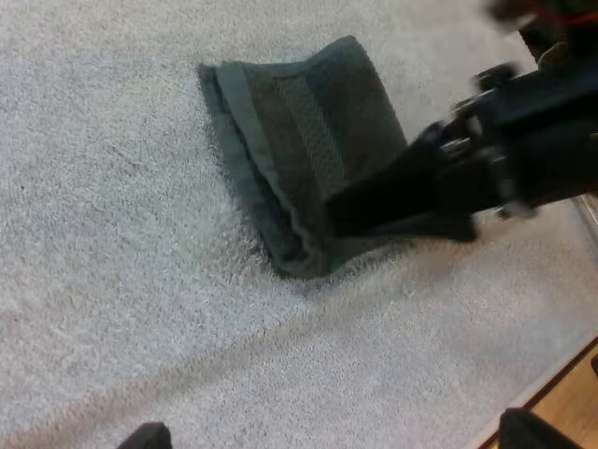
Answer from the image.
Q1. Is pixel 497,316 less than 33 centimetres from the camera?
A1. no

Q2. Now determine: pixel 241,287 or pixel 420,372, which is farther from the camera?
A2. pixel 420,372

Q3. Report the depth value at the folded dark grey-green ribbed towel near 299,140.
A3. 39 centimetres

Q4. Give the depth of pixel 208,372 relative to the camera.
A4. 32 centimetres

